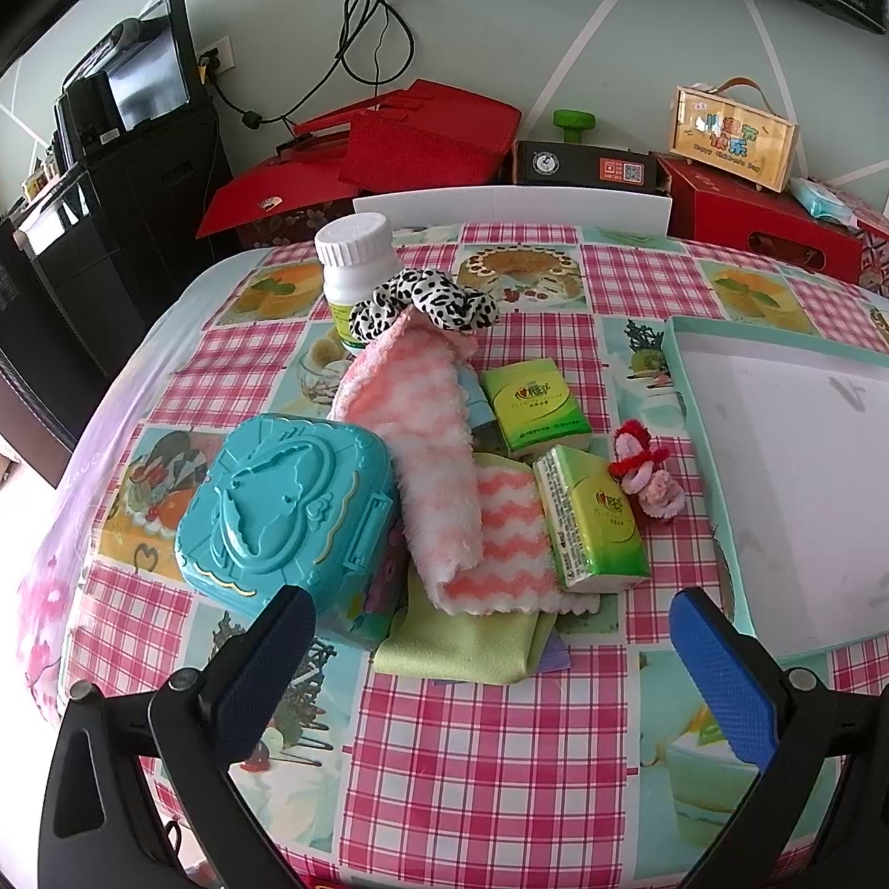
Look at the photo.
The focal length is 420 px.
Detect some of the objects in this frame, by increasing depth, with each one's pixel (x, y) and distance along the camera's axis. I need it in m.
1. teal plastic box: [312, 505], 0.129 m
2. green cloth: [424, 641], 0.158 m
3. green tissue pack: [598, 546], 0.163 m
4. pink striped towel: [515, 572], 0.166 m
5. pink knitted doll: [638, 466], 0.191 m
6. spotted hair scrunchie: [450, 306], 0.197 m
7. white plastic bottle: [356, 254], 0.225 m
8. green tissue pack: [535, 409], 0.227 m
9. red gift box: [425, 134], 0.381 m
10. black cardboard box: [535, 163], 0.395 m
11. red gift box: [711, 205], 0.421 m

